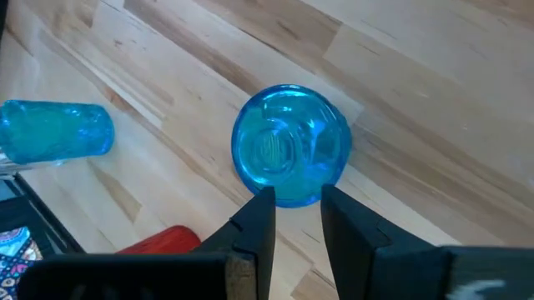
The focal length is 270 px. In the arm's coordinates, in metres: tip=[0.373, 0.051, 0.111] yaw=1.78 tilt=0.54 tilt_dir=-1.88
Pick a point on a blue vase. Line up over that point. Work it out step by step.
Blue vase: pixel (51, 130)
Going straight down, the gripper lands at: (355, 159)
Error right in the picture ≈ -0.278 m
Error up in the picture ≈ 0.022 m
Picture right, in the arm's axes = (cos(yaw), sin(yaw)) = (cos(1.78), sin(1.78)) = (-0.208, 0.978)
Picture up, in the arm's axes = (-sin(yaw), cos(yaw)) = (-0.978, -0.208)
Move = error right × picture right + error up × picture up = -0.278 × (-0.208, 0.978) + 0.022 × (-0.978, -0.208) = (0.036, -0.276) m
Goal = tip + move = (0.373, 0.051) + (0.036, -0.276) = (0.409, -0.225) m
Distance to move = √(0.036² + (-0.276)²) = 0.278 m
Lined up already (within 0.02 m)? 0.278 ≥ 0.02, so no
